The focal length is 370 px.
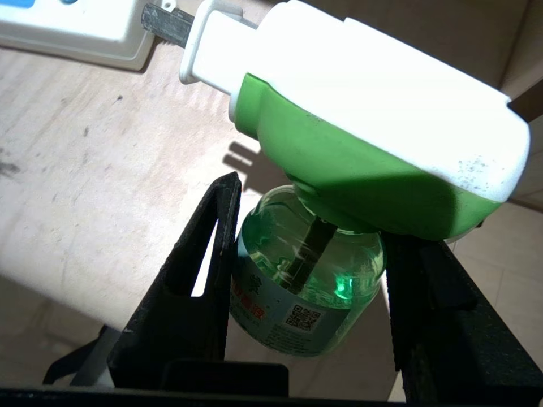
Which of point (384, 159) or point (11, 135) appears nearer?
point (384, 159)

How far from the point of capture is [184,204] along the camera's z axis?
0.20 meters

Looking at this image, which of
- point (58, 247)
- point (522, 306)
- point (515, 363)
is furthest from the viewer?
point (522, 306)

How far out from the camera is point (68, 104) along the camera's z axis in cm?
21.5

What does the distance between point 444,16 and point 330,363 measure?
0.704 ft

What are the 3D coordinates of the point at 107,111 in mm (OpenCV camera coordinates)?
(-97, -54, 214)

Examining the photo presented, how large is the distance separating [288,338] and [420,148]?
0.219 ft

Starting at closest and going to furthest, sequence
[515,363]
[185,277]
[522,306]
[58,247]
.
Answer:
[515,363], [185,277], [58,247], [522,306]

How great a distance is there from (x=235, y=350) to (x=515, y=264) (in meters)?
0.97

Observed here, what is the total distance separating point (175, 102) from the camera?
214 millimetres

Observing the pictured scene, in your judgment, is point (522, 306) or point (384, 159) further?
point (522, 306)

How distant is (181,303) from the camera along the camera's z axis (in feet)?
0.26

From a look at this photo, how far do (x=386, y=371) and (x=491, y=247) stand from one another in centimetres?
89.9

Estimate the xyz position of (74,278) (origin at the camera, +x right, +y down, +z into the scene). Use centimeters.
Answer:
(-10.9, 4.2, 20.2)

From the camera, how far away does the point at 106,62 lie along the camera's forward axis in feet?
0.70

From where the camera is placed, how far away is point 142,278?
198mm

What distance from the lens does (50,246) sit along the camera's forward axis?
20.3 centimetres

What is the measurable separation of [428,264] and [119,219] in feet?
0.55

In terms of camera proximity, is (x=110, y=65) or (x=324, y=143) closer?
(x=324, y=143)

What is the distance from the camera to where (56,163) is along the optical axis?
0.21 metres

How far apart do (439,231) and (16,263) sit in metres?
0.22

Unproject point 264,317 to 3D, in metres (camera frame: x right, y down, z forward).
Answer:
(-0.002, 0.033, 0.107)

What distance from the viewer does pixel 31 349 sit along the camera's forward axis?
91.3 centimetres
